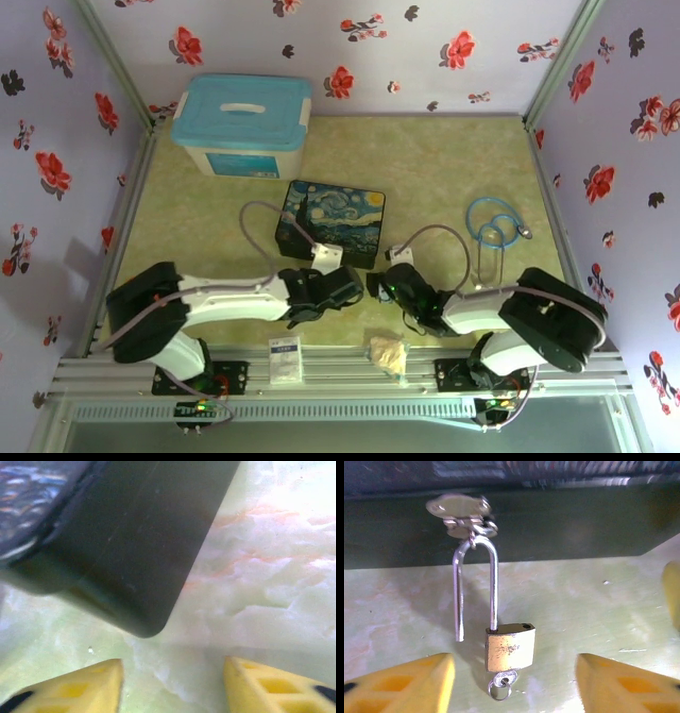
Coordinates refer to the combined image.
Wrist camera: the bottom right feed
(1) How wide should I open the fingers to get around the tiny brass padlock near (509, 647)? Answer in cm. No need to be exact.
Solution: 3 centimeters
